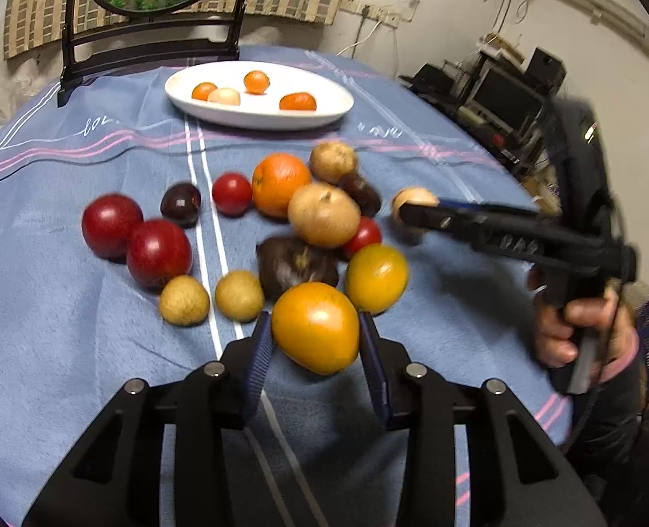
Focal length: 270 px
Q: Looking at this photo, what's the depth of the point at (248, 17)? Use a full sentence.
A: The camera is separated from the point at (248, 17) by 73.7 centimeters.
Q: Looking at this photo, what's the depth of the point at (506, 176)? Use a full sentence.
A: The camera is separated from the point at (506, 176) by 41.3 centimeters.
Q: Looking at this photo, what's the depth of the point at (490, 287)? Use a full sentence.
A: The camera is separated from the point at (490, 287) by 21.2 centimeters.
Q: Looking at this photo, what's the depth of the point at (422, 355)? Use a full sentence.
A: The camera is separated from the point at (422, 355) by 15.6 centimeters.
